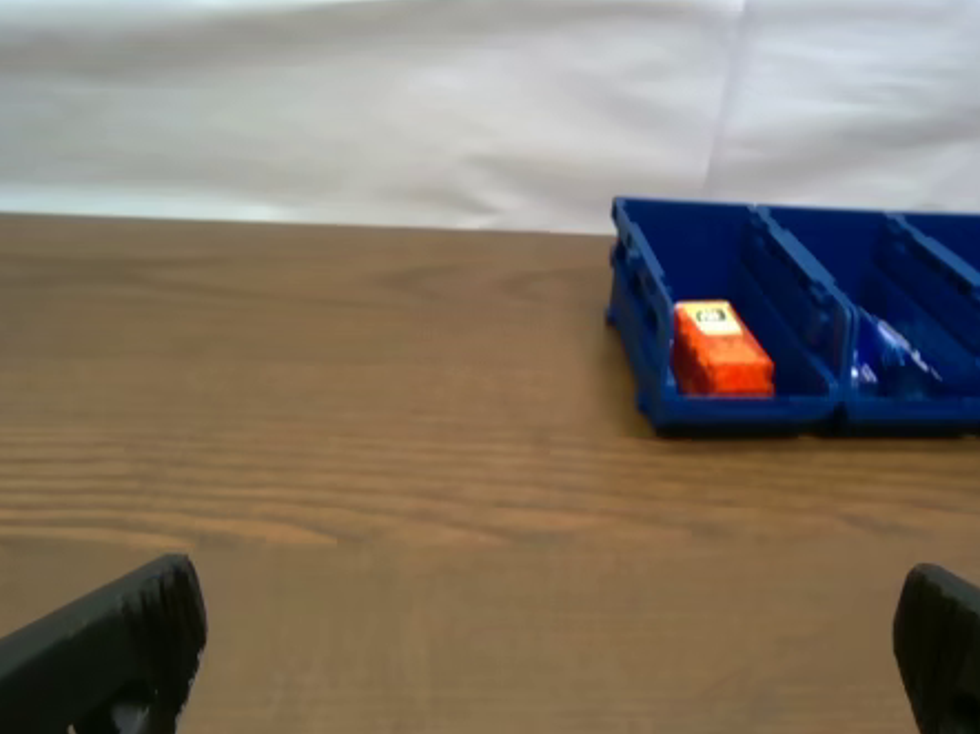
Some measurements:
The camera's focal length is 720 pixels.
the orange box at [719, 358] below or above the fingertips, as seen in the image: above
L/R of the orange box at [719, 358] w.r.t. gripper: right
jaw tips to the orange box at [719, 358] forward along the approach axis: 27.9 centimetres
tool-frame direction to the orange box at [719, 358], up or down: down
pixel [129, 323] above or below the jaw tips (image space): above
